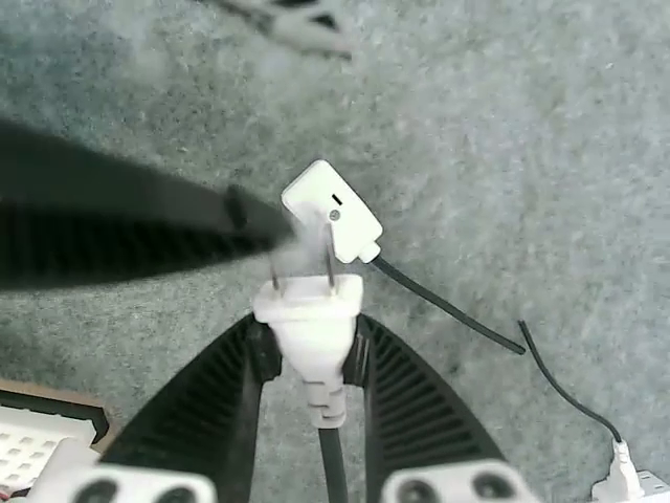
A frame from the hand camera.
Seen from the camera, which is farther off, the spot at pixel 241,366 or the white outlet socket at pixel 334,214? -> the white outlet socket at pixel 334,214
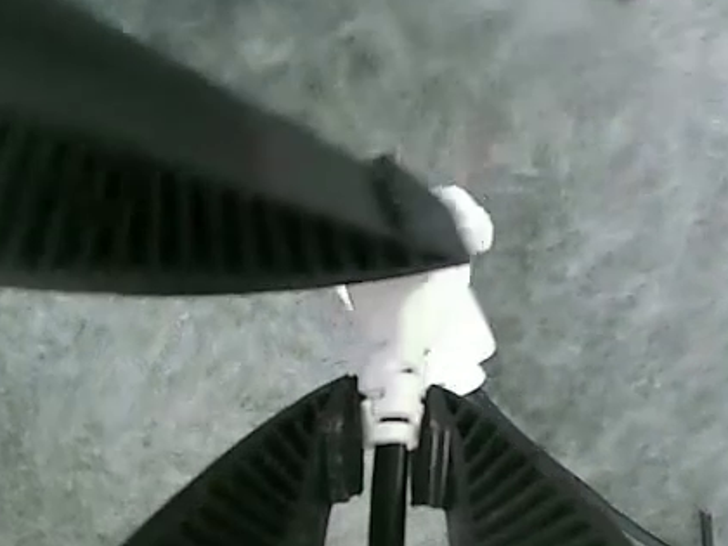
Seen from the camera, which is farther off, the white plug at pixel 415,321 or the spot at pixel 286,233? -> the white plug at pixel 415,321
